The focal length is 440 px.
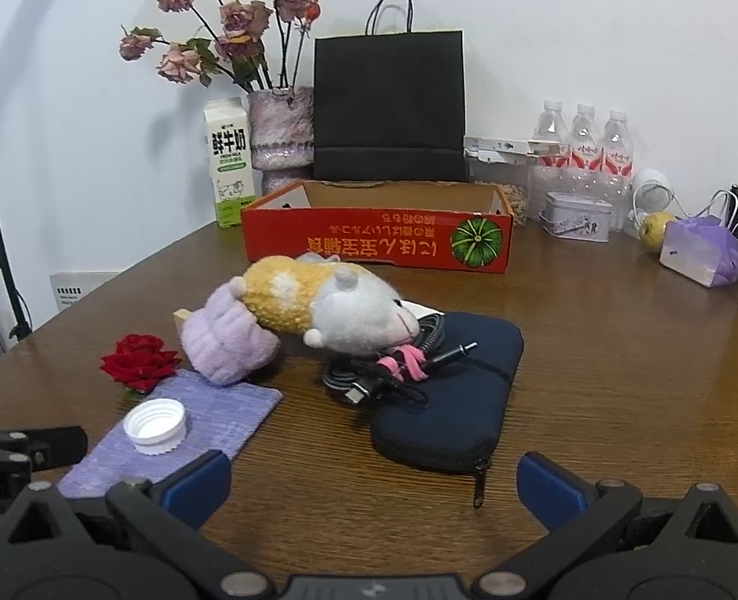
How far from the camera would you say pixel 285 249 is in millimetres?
543

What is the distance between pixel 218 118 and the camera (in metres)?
0.69

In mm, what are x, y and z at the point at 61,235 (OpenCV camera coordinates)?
(-923, -222, 1084)

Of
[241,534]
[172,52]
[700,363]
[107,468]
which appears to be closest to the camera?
[241,534]

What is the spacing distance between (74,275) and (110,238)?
0.730 ft

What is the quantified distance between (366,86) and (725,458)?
69.4 centimetres

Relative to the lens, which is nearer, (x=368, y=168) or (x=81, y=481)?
(x=81, y=481)

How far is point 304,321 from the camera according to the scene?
301mm

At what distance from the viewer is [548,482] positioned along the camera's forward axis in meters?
0.10

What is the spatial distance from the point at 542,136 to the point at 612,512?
0.78m

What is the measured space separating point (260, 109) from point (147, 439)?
63.7 centimetres

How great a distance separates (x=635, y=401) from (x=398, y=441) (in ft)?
0.60

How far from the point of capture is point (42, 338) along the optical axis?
0.40 m

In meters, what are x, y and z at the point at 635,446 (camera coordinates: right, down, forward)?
(0.169, 0.088, 0.230)

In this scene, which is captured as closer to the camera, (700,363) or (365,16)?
(700,363)

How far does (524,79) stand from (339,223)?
484 mm

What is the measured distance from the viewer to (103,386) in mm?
308

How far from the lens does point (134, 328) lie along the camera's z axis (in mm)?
405

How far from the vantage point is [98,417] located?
0.27 meters

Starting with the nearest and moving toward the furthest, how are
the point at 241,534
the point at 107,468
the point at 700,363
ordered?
the point at 241,534 < the point at 107,468 < the point at 700,363

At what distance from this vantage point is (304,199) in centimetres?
73.4

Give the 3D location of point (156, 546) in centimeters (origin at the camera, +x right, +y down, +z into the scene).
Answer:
(-3.6, 4.0, 5.9)

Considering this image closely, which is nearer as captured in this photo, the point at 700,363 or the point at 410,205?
the point at 700,363
